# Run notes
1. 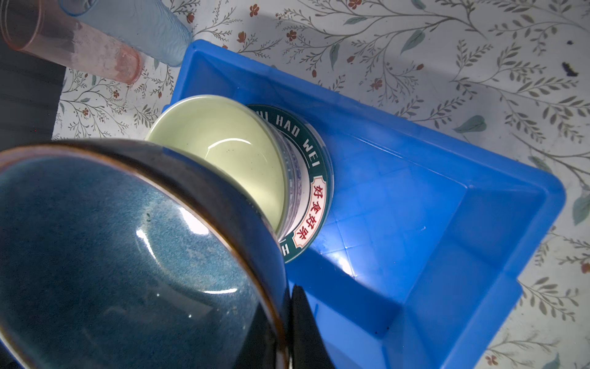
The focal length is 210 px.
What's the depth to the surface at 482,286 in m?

0.170 metres

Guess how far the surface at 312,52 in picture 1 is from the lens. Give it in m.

0.291 metres

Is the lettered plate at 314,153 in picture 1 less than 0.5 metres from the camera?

Yes

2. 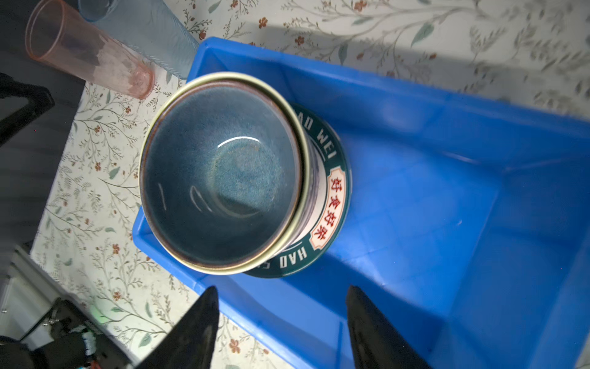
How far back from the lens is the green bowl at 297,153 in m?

0.150 metres

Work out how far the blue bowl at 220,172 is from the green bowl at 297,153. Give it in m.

0.110 metres

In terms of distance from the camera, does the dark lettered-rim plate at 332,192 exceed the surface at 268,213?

Yes

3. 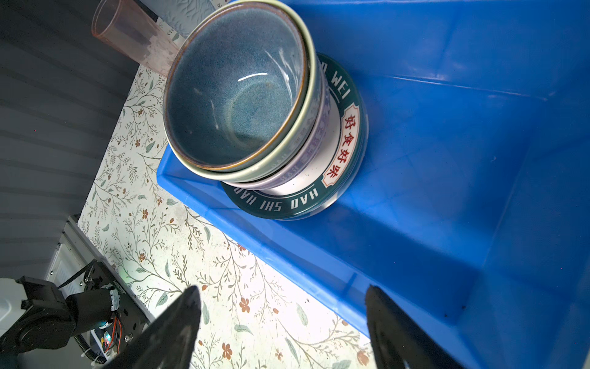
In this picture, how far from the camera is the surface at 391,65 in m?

0.233 metres

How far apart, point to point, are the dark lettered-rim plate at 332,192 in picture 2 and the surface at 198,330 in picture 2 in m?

0.182 metres

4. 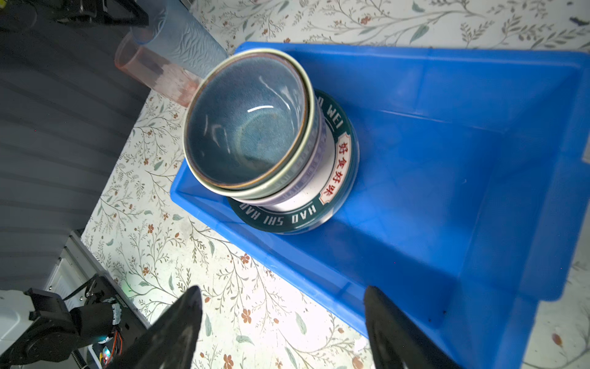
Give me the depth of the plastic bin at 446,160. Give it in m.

0.244 metres

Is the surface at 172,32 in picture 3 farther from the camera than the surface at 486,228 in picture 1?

Yes

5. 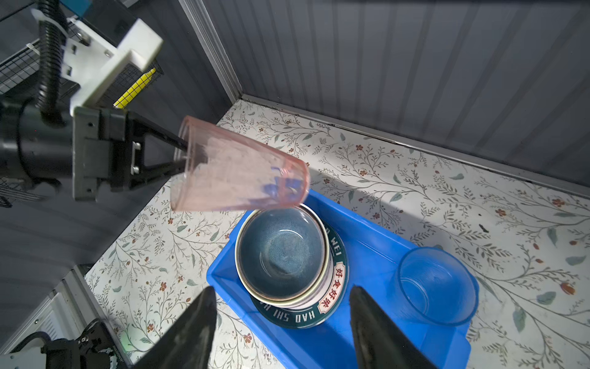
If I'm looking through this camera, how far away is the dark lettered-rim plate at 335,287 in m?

0.365 metres

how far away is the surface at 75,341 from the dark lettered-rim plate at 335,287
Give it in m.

0.482 metres

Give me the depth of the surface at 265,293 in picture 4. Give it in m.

0.299 metres

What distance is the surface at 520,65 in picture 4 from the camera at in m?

0.164 metres

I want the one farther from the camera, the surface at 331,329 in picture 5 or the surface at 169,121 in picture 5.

The surface at 169,121 in picture 5

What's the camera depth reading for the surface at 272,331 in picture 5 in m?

0.342 metres

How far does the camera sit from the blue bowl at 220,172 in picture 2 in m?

0.226 metres

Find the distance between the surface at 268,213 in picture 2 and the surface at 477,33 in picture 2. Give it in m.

0.307 metres

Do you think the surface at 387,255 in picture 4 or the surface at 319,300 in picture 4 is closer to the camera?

The surface at 319,300 in picture 4

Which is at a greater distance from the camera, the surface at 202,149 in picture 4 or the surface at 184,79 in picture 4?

The surface at 184,79 in picture 4

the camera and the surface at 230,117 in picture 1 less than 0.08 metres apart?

No

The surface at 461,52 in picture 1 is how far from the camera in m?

0.242 metres

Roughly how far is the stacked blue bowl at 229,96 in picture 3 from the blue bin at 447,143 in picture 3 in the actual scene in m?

0.241 metres

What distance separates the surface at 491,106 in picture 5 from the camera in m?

0.388 metres

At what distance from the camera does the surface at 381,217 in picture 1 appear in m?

0.267 metres

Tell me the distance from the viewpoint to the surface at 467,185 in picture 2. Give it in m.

0.223 metres

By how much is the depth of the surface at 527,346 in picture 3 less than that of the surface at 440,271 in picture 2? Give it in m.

0.108 metres

